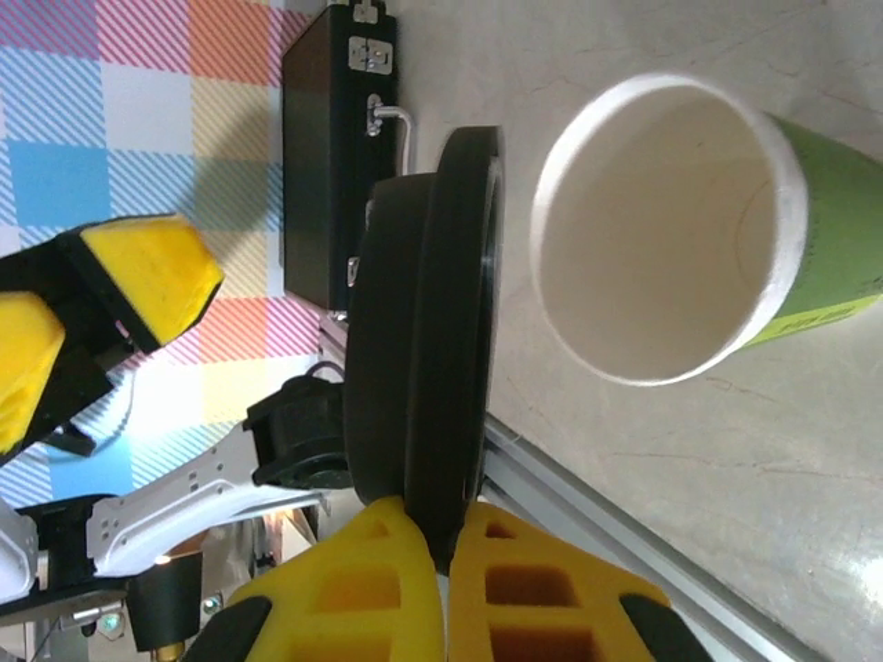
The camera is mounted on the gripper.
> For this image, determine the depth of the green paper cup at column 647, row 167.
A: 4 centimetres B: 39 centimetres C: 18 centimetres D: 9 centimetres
C: 18 centimetres
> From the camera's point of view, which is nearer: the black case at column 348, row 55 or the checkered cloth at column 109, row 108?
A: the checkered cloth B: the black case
B: the black case
